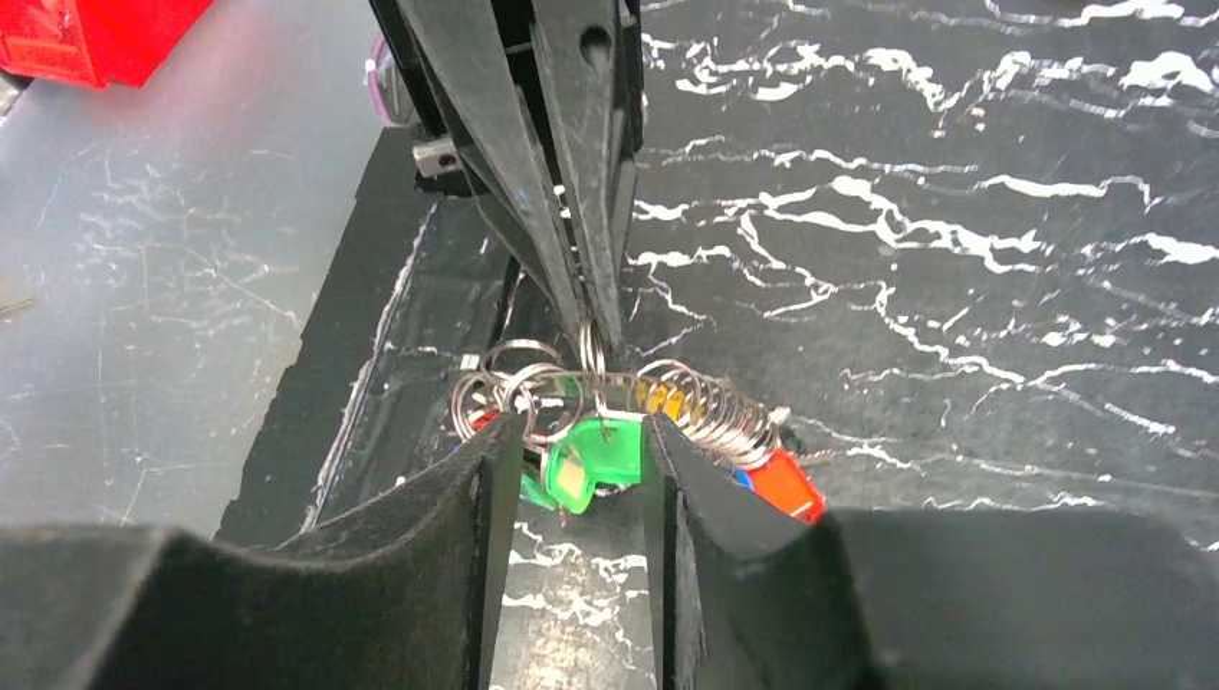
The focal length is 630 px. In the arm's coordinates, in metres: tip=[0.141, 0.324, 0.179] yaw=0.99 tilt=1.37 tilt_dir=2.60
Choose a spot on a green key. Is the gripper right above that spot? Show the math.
Green key: pixel (594, 456)
Where the gripper would land: (598, 464)
Gap right in the image ≈ -0.002 m
Gap up in the image ≈ 0.003 m
Image right, in the arm's axes = (cos(yaw), sin(yaw)) = (cos(0.99), sin(0.99)) = (0.549, 0.836)
Image up, in the arm's axes = (-sin(yaw), cos(yaw)) = (-0.836, 0.549)
Move = gap right · image right + gap up · image up = -0.002 · (0.549, 0.836) + 0.003 · (-0.836, 0.549) = (-0.004, 0.000) m
New position = tip + move = (0.141, 0.324) + (-0.004, 0.000) = (0.137, 0.324) m
Length of the move = √((-0.004)² + 0.000²) = 0.004 m
Lined up (within 0.02 m)? 0.004 < 0.02, so yes
